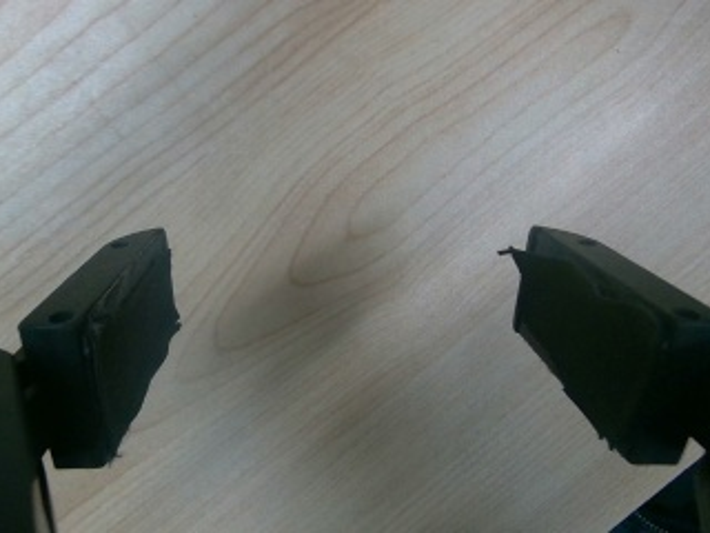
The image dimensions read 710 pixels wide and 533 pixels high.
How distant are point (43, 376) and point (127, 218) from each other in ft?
0.245

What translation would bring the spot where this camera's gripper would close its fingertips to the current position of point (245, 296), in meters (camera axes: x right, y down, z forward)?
(-0.032, 0.007, 0.029)

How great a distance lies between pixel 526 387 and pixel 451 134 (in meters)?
0.082

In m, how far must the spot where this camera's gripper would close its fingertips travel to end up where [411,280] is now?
0.040

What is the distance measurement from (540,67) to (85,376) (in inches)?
5.74

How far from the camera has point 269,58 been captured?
136 millimetres

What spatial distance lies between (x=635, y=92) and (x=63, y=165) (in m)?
0.171

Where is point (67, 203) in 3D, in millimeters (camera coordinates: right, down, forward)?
(-83, -18, 131)

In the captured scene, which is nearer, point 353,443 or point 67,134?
point 67,134

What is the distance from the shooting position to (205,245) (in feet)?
0.454

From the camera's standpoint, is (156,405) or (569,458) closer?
(156,405)

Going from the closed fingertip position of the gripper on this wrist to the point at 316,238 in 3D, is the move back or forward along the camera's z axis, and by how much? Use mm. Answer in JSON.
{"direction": "forward", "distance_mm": 31}

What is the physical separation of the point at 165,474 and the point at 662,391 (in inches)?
5.16

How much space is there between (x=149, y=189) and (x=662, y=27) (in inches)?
6.32

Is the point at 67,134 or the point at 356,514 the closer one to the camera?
the point at 67,134

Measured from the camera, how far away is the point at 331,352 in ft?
0.481

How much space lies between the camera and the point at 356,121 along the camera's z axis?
0.142 metres

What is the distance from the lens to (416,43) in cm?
14.2

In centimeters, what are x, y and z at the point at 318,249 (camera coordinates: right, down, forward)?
(-1.1, -0.5, 14.3)

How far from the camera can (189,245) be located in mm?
138

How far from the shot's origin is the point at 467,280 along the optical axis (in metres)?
0.151

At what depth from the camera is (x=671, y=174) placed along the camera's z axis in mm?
158

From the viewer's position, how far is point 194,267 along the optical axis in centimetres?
13.8

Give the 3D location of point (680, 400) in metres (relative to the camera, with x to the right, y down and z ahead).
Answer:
(0.047, 0.020, 0.074)

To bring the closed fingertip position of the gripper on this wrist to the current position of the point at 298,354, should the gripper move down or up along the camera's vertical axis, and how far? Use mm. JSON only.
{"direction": "down", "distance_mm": 24}
